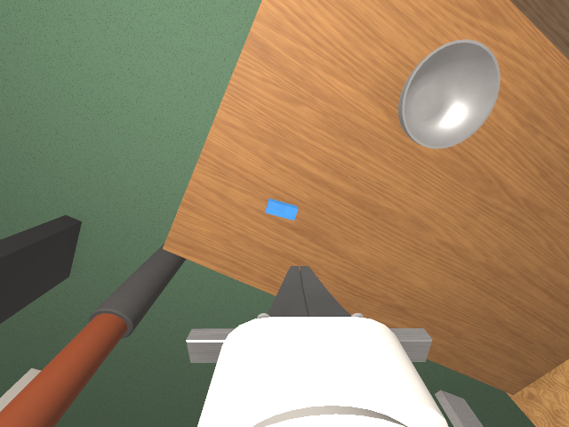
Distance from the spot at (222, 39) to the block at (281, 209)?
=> 89.5cm
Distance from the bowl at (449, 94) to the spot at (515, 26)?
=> 11.0cm
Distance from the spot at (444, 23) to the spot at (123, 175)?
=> 128.0cm
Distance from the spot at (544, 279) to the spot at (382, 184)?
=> 45.1cm
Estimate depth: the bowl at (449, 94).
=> 30.4cm
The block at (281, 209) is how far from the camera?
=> 35.2cm
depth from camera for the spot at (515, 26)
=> 28.0cm
